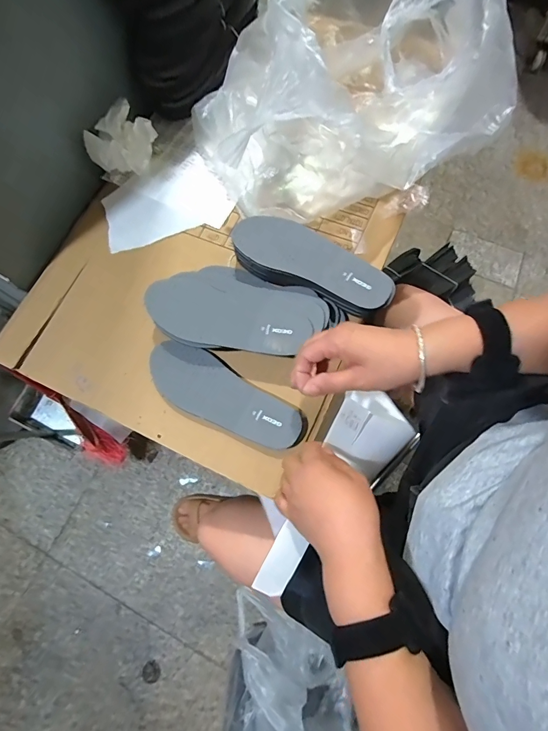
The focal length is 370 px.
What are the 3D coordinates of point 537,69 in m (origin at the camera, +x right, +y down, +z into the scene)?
(0.994, -1.113, 1.387)

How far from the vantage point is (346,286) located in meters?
0.424

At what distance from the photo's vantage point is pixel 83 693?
84.9 cm

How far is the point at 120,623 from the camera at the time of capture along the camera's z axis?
87.5 cm

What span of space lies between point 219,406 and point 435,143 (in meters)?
0.428

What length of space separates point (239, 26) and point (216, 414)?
25.49 inches

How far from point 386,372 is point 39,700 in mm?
1130

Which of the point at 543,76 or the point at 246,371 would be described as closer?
the point at 246,371

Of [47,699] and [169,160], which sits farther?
[47,699]

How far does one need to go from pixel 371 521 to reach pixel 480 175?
1382mm

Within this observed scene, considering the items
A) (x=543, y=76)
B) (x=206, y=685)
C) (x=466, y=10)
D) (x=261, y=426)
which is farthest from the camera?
(x=543, y=76)

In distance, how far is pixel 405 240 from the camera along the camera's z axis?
1.181 m

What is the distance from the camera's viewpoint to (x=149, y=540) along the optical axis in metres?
0.940

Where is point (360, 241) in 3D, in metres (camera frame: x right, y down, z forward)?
(0.118, -0.169, 0.500)

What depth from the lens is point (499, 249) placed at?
1174mm

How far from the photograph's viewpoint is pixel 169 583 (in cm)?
91.0

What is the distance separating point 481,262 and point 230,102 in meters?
0.967

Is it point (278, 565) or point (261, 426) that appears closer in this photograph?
point (278, 565)

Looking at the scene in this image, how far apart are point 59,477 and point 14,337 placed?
67.6 cm

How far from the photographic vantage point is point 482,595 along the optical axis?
198mm

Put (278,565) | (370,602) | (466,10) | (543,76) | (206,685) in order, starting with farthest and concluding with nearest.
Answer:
(543,76) > (206,685) > (466,10) > (278,565) > (370,602)

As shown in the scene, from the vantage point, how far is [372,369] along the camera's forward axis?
317 millimetres

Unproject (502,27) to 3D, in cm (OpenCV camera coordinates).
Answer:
(25.3, -37.4, 40.8)
